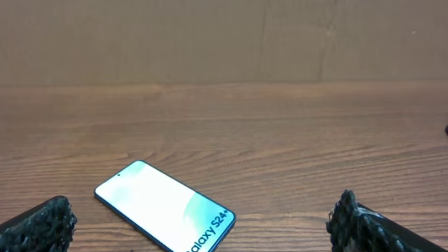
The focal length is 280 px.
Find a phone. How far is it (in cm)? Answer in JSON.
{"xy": [177, 216], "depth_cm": 29.0}
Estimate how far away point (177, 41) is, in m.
0.582
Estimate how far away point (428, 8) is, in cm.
58.4
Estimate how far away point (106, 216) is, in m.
0.302
